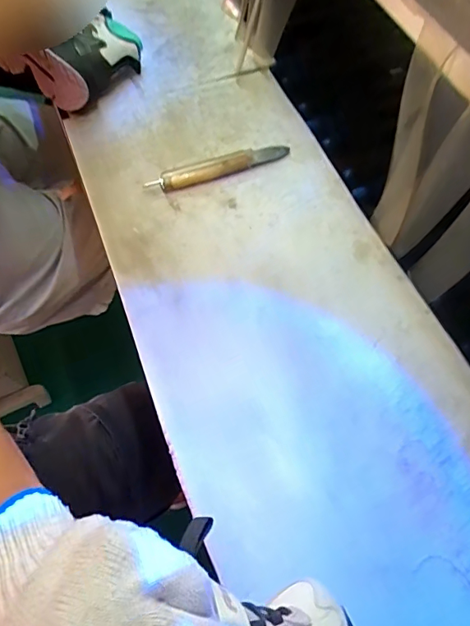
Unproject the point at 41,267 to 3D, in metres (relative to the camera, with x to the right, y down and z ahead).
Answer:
(-0.302, -0.071, 0.748)

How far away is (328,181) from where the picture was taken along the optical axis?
58.2cm

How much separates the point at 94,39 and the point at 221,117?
0.18m

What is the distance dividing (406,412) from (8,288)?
597mm

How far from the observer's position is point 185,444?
44.3cm

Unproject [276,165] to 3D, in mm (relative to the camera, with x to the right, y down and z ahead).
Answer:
(52, -186, 604)

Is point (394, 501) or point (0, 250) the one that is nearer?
point (394, 501)

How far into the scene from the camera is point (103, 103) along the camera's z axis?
647 millimetres

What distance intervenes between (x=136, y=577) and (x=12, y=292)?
2.100ft

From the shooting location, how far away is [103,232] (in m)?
0.53

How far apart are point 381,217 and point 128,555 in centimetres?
46.4

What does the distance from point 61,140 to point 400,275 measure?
0.67m

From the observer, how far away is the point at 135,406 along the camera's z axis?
1.976 ft

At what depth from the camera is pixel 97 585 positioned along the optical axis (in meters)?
0.19

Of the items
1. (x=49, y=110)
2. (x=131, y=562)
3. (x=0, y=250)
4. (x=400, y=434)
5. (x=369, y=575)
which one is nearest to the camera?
(x=131, y=562)

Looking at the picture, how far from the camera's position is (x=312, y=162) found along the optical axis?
60.4 centimetres

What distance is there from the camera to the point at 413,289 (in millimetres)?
523

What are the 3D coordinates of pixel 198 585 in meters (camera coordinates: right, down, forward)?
(-0.015, 0.115, 0.202)

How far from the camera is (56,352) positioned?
3.643ft

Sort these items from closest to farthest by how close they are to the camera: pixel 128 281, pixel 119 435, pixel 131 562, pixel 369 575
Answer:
pixel 131 562 < pixel 369 575 < pixel 128 281 < pixel 119 435

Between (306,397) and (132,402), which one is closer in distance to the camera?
(306,397)

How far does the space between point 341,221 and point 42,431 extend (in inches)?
16.72

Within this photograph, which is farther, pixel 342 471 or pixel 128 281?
pixel 128 281
